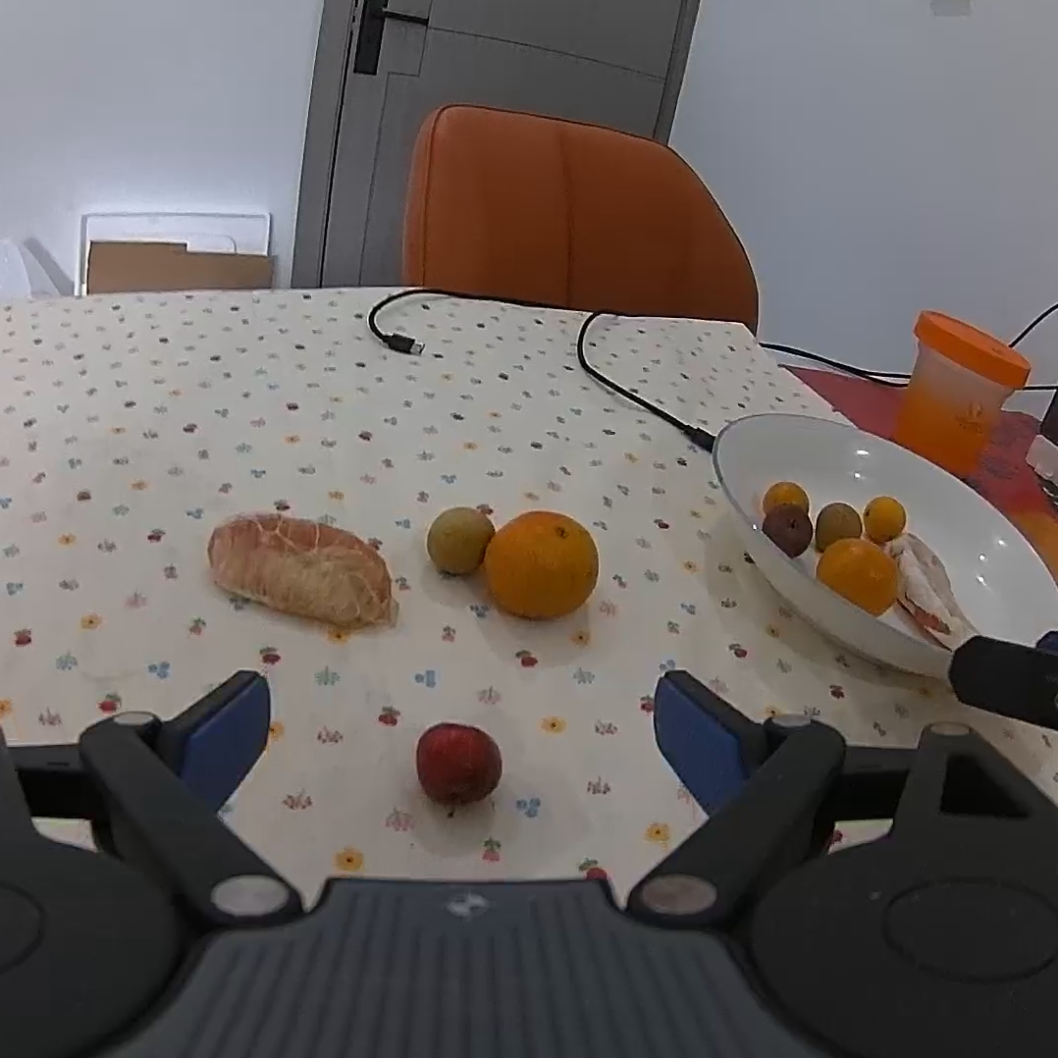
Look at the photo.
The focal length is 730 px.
The physical width of the peeled citrus segment @ column 302, row 573 comes out to 4 centimeters.
From the viewpoint of this photo, the small red fruit @ column 459, row 765 is 19 centimeters away.
In terms of distance to the camera, between the orange chair @ column 572, row 218 and the small green-brown fruit @ column 461, row 542 the larger belongs to the orange chair.
